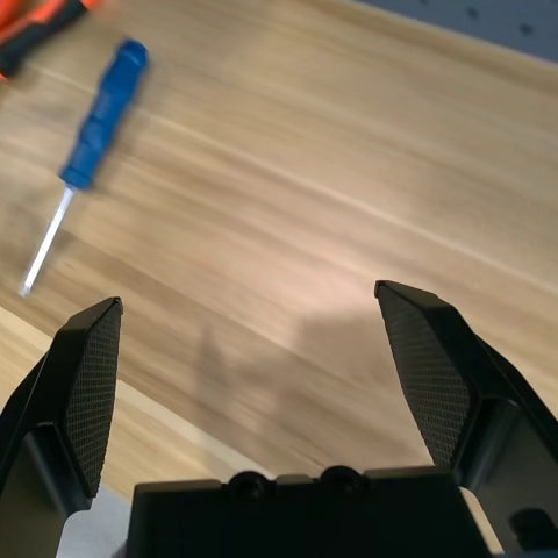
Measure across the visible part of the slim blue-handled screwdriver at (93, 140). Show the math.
Actual size ≈ 15.9 cm
Opposite edges: (22, 294), (139, 42)
Apparent size = √((139 - 22)² + (294 - 42)²) = 278 px
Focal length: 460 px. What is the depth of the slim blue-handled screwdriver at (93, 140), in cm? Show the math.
Distance from the camera = focal length · actual size / apparent size = 460 · 15.9 / 278 = 26.3 cm
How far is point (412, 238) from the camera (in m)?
0.226
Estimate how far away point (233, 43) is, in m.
0.254
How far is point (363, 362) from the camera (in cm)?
22.3
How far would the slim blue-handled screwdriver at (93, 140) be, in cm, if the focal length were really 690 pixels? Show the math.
Distance from the camera = focal length · actual size / apparent size = 690 · 15.9 / 278 = 39.5 cm
